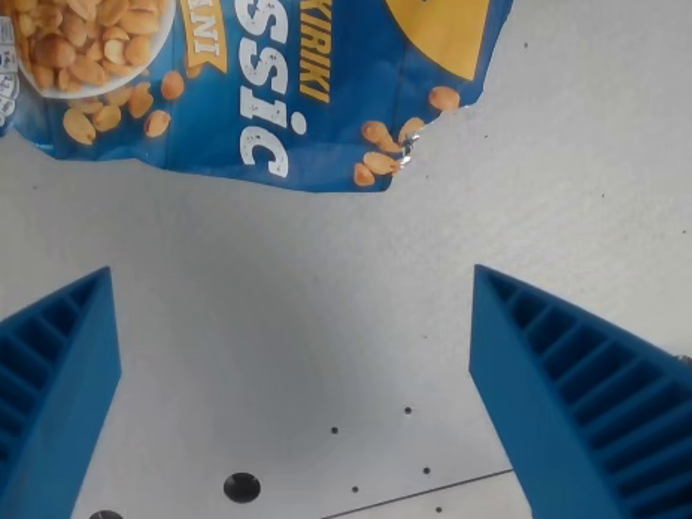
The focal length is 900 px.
Where in the image can you see the white table? If it isn't there, say 'None'.
[652, 166]
Estimate the distance from the camera to the spot at [166, 437]. Reply in plain English.
The spot at [166, 437] sits 16.5 in from the camera.
Estimate depth: the spot at [236, 482]. Reply in plain English.
The z-distance from the camera to the spot at [236, 482] is 17.0 in.
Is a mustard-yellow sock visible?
no
